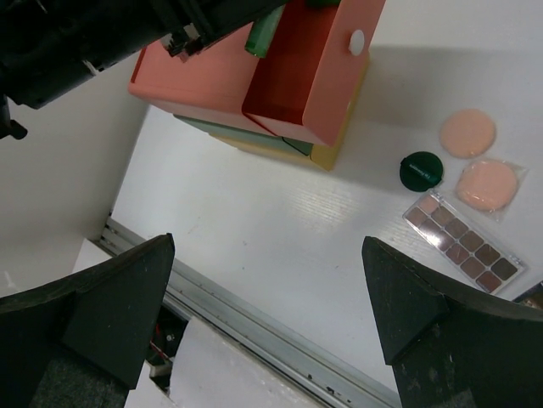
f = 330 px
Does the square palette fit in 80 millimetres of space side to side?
yes

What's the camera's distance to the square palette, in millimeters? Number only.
363

